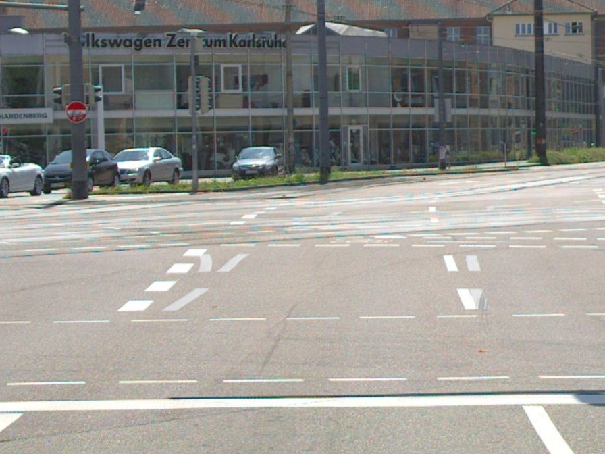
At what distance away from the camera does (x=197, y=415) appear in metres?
13.4

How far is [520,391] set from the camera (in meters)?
14.8

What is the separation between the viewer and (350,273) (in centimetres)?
2766

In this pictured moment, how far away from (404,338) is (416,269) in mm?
9326

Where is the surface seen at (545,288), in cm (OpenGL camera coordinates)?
(266, -67, -2531)

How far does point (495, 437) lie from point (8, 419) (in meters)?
2.86

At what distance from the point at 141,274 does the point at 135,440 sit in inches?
605

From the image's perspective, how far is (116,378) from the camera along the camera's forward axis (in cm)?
1569

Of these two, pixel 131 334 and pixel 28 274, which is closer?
pixel 131 334

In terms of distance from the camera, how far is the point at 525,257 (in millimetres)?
30588

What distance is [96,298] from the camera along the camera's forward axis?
2437cm

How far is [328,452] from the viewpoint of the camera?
38.7 ft

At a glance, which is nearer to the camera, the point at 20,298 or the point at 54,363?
the point at 54,363

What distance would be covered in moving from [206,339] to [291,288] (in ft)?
21.7

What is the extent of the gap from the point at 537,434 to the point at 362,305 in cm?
1047

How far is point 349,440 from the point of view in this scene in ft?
40.7

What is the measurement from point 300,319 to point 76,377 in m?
5.78

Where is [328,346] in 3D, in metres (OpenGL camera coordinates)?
(0.21, -0.94, -18.26)

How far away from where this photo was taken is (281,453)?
38.6 ft

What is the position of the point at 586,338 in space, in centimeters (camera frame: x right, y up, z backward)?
(233, -91, -1896)

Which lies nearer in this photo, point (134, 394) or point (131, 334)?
point (134, 394)

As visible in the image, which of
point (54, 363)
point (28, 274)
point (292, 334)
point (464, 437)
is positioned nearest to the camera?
point (464, 437)

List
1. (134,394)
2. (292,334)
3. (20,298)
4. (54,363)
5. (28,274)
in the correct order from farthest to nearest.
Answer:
(28,274), (20,298), (292,334), (54,363), (134,394)
